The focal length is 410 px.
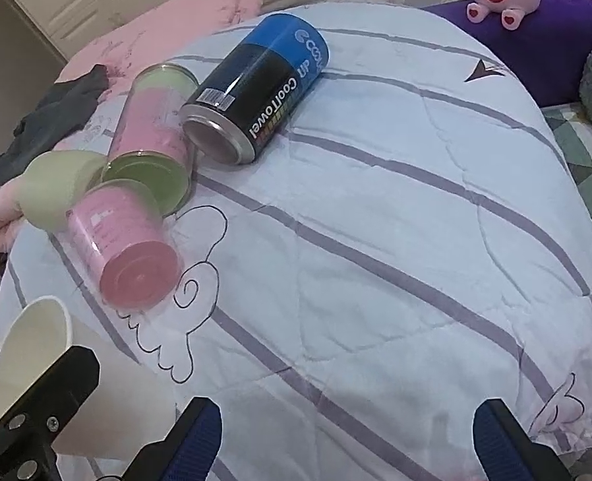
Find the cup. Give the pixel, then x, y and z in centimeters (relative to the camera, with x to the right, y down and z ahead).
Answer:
(28, 349), at (-13.8, 4.8, 16.8)

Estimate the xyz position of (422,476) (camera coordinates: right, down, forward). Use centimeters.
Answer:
(5.2, 9.8, 14.4)

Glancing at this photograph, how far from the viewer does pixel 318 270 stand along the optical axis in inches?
8.32

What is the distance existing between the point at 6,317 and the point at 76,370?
0.32m

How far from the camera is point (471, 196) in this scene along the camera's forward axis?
19.7cm

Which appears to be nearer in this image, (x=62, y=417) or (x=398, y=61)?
(x=62, y=417)

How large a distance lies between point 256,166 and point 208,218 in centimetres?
4.8

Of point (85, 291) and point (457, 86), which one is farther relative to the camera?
point (85, 291)

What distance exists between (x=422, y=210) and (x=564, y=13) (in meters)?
0.56

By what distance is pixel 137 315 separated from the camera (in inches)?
9.99

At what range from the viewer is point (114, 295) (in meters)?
0.23

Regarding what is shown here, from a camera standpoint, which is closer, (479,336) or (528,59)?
(479,336)

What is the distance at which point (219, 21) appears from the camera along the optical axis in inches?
42.70

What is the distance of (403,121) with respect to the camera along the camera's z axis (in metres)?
0.25

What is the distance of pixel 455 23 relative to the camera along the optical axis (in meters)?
0.54

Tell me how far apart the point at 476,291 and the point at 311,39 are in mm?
216

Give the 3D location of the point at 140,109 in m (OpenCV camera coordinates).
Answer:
(-0.120, -0.102, 0.285)

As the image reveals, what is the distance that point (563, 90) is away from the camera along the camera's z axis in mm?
552
